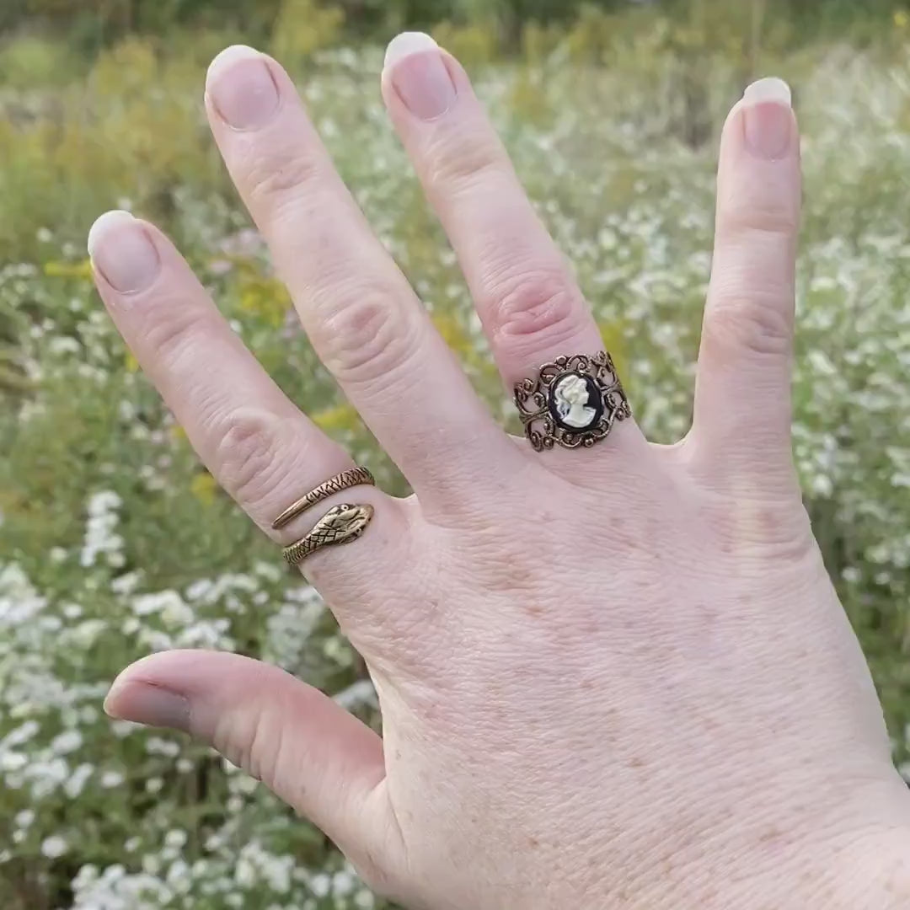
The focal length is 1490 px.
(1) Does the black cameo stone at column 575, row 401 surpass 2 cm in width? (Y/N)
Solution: N.
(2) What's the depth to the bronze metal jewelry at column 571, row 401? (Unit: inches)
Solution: 9.9 in.
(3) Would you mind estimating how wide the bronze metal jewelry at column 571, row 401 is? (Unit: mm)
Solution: 18 mm.
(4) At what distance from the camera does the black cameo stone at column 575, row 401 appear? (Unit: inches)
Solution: 9.9 in.
